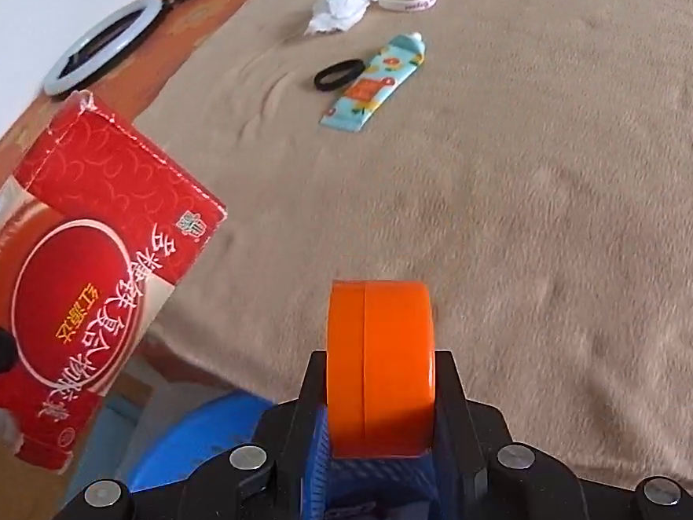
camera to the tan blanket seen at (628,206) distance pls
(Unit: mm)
Around 221 millimeters.
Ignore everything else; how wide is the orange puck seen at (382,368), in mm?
I'd put it at 23 millimeters.
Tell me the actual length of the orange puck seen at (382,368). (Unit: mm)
It's about 41 millimeters long.
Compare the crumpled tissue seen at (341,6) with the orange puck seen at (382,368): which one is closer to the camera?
The nearer one is the orange puck.
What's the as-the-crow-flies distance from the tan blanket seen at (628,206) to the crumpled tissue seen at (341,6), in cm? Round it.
Around 30 centimeters, point to point.
